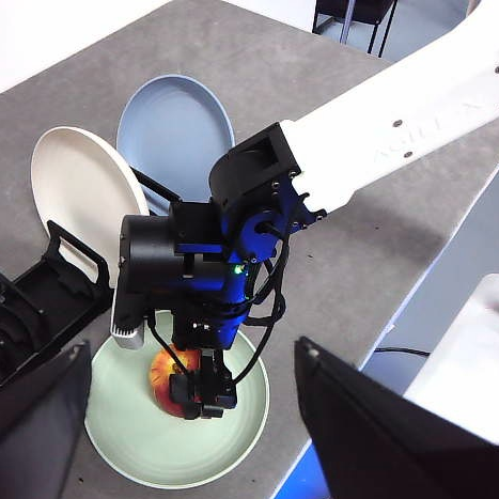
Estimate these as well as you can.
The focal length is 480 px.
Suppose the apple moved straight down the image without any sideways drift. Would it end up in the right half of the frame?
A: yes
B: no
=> B
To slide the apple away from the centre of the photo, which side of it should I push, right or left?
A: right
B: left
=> A
